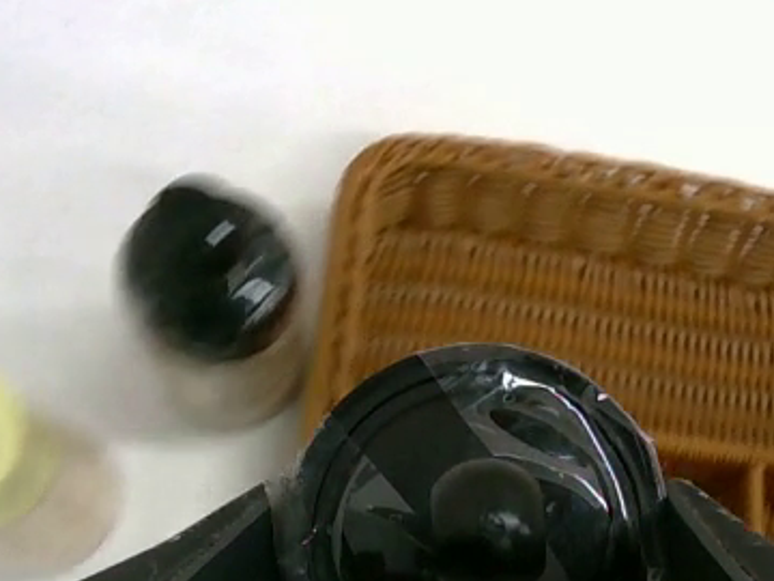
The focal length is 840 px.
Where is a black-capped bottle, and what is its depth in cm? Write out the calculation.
Pixel: (207, 259)
Endpoints: (145, 335), (298, 262)
Size in the image = sqrt((298 - 145)^2 + (335 - 262)^2) = 170 px
Real size: about 5.6 cm
Distance = focal length * real size / size in the image = 840 * 5.6 / 170 = 27.7 cm
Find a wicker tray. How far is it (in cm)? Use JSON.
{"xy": [766, 328], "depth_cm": 43.7}
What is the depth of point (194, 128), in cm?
40.7
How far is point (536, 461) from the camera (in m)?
0.131
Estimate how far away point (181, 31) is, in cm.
42.1
